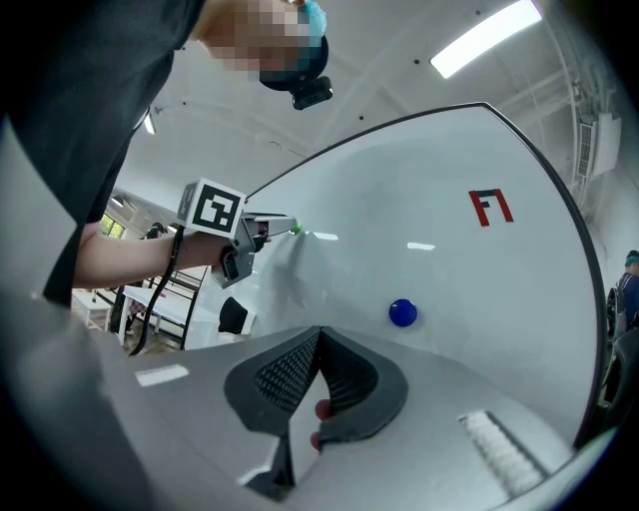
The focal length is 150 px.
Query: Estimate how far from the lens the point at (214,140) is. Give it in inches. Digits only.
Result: 72.0
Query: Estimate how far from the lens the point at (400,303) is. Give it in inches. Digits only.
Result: 5.8
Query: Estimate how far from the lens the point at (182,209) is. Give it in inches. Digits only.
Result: 6.3
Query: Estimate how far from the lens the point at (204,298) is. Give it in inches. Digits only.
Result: 22.3
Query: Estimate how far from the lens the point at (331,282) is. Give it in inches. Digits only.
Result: 8.7
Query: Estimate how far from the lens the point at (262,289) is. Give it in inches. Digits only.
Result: 12.5
